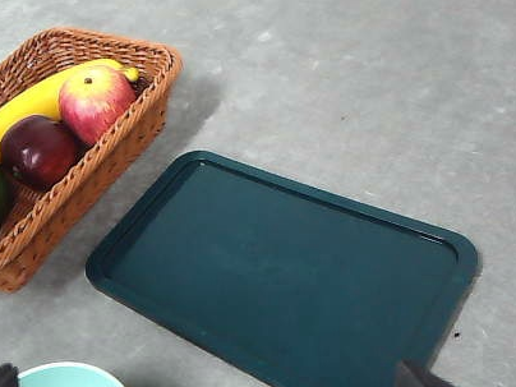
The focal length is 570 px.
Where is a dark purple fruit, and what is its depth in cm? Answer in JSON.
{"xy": [41, 150], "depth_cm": 49.0}
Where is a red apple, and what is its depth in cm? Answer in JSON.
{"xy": [95, 101], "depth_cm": 49.9}
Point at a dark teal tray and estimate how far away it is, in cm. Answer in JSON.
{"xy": [288, 284], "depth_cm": 42.1}
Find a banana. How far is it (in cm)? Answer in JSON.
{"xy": [24, 110], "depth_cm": 54.5}
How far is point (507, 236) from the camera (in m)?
0.41
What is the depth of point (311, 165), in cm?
49.5
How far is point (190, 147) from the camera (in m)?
0.54
